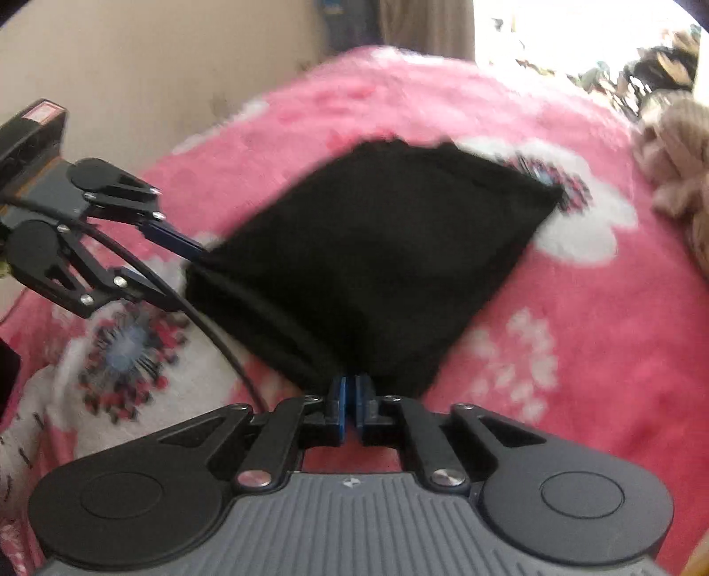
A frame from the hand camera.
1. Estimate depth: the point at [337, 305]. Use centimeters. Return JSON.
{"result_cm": 21.0}
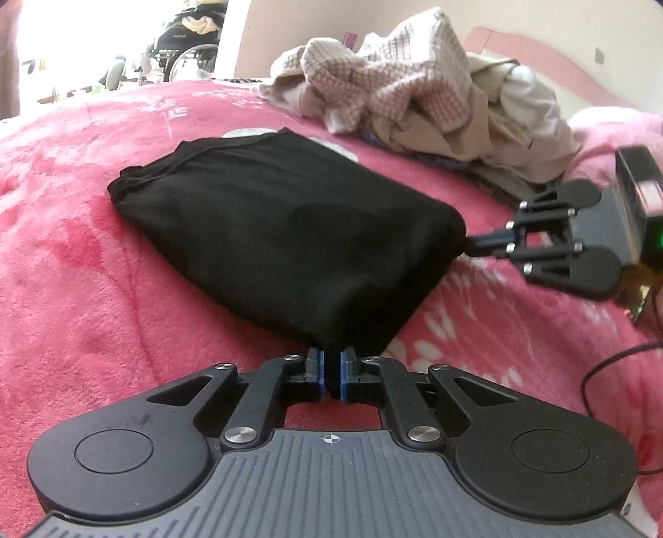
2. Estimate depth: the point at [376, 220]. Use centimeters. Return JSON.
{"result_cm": 20.3}
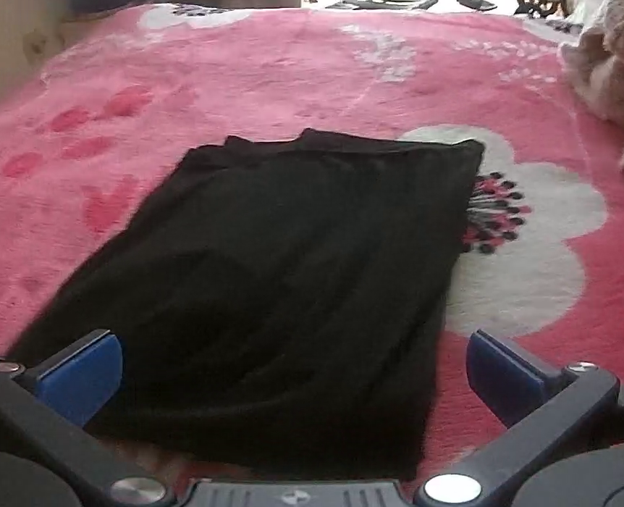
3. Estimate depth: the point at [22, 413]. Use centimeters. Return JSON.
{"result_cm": 6.9}
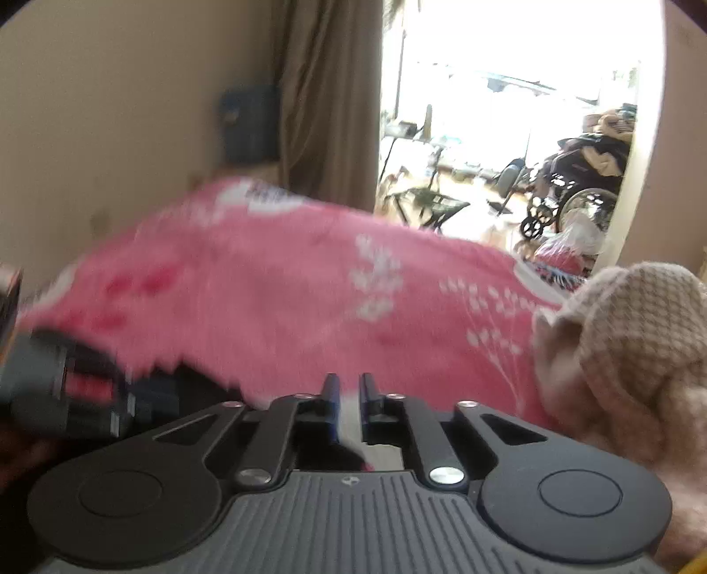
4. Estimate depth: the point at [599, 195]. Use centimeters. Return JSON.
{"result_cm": 132.7}
